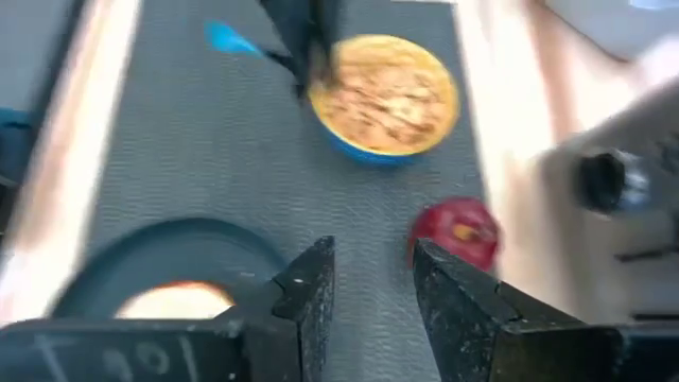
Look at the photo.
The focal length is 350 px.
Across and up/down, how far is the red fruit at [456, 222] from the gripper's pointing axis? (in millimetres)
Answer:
66 mm right; 46 mm down
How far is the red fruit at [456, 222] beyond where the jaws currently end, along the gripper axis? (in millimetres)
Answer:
119 mm
